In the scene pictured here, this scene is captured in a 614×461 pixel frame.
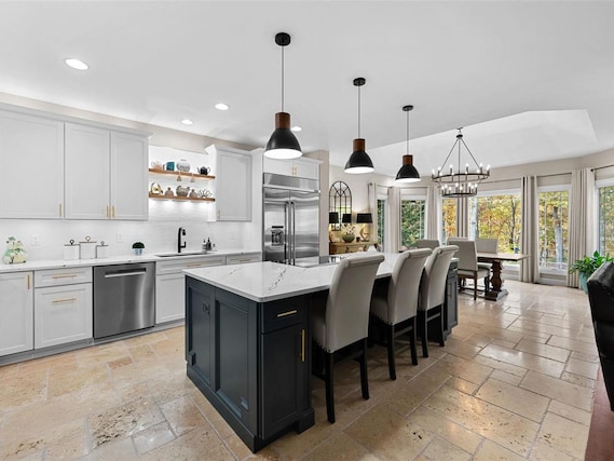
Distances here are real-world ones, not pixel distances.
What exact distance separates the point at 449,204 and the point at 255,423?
7.90m

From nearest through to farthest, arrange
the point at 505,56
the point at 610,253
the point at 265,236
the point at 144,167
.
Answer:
the point at 505,56 → the point at 144,167 → the point at 265,236 → the point at 610,253

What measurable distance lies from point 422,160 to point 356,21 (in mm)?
6056

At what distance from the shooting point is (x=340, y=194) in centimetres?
735

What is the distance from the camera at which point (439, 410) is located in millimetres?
2133

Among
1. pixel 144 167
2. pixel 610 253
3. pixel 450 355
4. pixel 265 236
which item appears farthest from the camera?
pixel 610 253

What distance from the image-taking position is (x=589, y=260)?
567 cm

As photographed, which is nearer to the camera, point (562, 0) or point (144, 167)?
point (562, 0)

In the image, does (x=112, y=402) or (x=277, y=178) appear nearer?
(x=112, y=402)

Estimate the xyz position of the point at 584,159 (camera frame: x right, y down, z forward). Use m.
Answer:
(5.58, -1.44, 6.25)

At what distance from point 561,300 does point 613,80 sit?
375 centimetres

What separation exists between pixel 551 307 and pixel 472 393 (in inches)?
140

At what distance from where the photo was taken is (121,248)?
3.84 metres

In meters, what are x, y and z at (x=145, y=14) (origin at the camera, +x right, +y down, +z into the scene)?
(-1.10, -1.46, 1.97)

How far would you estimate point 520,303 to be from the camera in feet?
16.6

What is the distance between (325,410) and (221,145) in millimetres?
4064

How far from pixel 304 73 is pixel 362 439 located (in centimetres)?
290

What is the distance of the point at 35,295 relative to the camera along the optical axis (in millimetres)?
2770

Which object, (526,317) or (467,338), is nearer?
(467,338)

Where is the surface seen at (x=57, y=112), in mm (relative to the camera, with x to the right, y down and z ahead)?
(-2892, -1362, 3332)

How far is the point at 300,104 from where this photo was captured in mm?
3472

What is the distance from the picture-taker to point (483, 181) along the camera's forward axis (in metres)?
7.55

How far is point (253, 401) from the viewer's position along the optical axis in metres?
1.72
